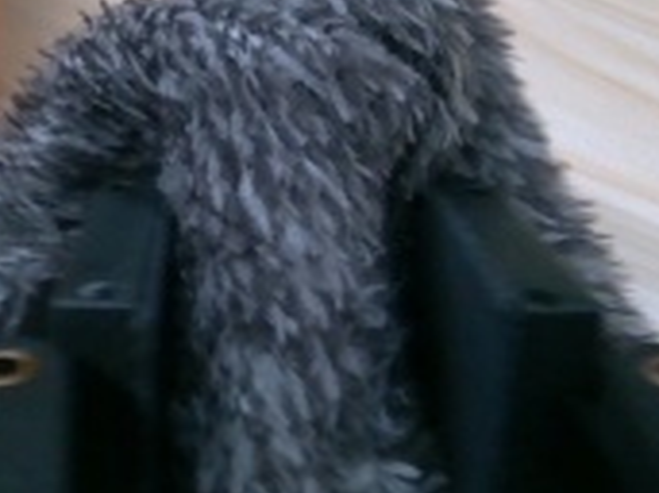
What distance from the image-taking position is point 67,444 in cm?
6.0

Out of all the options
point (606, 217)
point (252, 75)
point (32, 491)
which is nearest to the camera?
point (32, 491)

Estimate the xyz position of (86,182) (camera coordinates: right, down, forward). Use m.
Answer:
(-0.029, -0.007, 0.095)

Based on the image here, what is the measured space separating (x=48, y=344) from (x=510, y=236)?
0.150 feet

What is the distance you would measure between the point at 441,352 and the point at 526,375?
1.5 centimetres

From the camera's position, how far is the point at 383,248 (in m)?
0.092

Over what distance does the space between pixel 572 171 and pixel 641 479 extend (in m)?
0.126

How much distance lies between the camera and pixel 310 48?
89mm

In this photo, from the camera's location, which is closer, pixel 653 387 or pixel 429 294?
pixel 653 387

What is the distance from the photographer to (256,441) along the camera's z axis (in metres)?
0.080

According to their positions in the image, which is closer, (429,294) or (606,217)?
(429,294)

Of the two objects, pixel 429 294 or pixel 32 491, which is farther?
pixel 429 294

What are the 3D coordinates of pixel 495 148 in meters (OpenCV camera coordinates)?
(0.020, -0.012, 0.106)

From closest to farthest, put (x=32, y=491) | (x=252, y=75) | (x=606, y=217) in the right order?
(x=32, y=491) < (x=252, y=75) < (x=606, y=217)

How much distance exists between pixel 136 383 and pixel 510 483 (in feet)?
0.113

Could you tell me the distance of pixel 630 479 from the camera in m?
0.065

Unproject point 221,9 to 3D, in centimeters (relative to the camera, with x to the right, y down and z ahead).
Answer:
(-1.2, -2.7, 9.3)

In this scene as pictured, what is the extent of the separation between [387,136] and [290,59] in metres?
0.013

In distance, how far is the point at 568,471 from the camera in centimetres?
7.8

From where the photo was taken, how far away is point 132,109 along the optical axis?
94 millimetres

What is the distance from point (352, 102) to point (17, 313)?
0.043 meters

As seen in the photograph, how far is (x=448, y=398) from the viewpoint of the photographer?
8.7cm

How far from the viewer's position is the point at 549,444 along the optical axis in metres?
0.078
